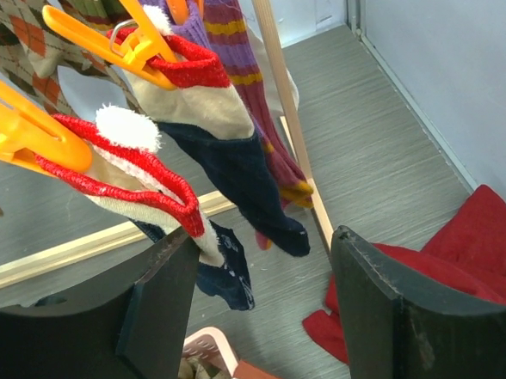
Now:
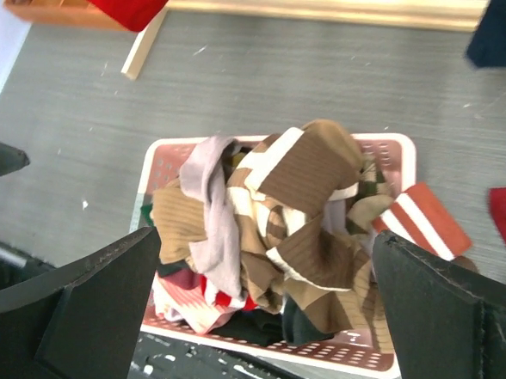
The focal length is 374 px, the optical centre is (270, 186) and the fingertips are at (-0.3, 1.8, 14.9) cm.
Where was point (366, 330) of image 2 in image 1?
out of view
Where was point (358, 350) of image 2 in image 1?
out of view
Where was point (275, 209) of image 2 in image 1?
out of view
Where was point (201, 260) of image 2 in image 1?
out of view
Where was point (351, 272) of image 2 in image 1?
out of view
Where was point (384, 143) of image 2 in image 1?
[199, 339]
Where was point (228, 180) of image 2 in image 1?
out of view
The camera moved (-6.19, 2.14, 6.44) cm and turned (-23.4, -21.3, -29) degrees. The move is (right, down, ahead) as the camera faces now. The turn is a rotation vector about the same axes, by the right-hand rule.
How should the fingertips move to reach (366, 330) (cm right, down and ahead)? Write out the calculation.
In image 1: out of view, so can't triangulate
Estimated depth: about 36.6 cm
Right of the camera: about 9.5 cm
Down from the camera: about 14.2 cm
Offset = (right, down, depth) - fingertips = (9.5, 14.2, 36.6) - (-0.3, 1.8, 14.9) = (9.8, 12.4, 21.7) cm
Would closing now pinch that exact spot? no
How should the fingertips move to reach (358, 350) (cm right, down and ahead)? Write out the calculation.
In image 1: out of view, so can't triangulate
Estimated depth: about 35.0 cm
Right of the camera: about 8.3 cm
Down from the camera: about 15.5 cm
Offset = (right, down, depth) - fingertips = (8.3, 15.5, 35.0) - (-0.3, 1.8, 14.9) = (8.6, 13.7, 20.1) cm
Would closing now pinch that exact spot? no
